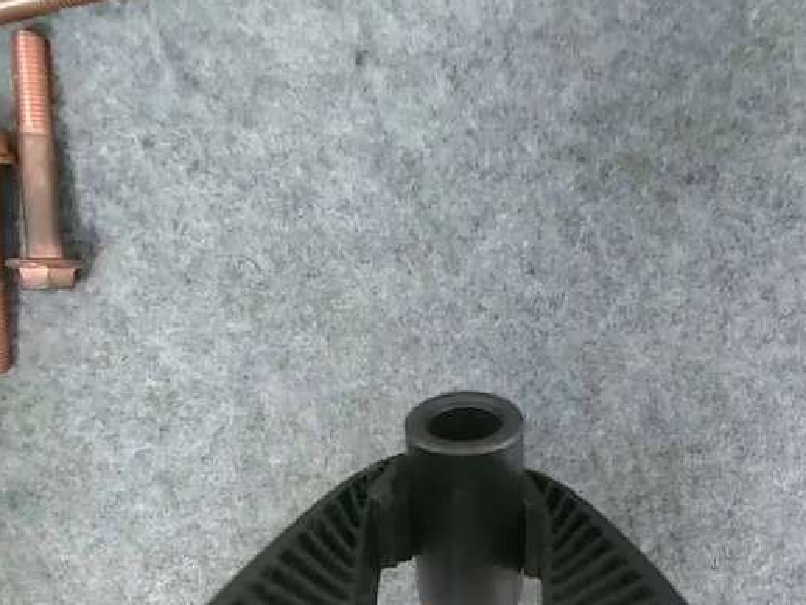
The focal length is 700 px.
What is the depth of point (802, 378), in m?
0.238
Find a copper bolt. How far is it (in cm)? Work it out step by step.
Location: (45, 268)
Edge pixels: (42, 288), (49, 58)
Size in the image = sqrt((49 - 42)^2 + (288 - 58)^2) = 230 px
Actual size: about 6.9 cm
Depth = focal length * actual size / size in the image = 700 * 6.9 / 230 = 21.0 cm
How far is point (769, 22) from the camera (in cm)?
21.5
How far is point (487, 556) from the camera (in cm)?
12.3
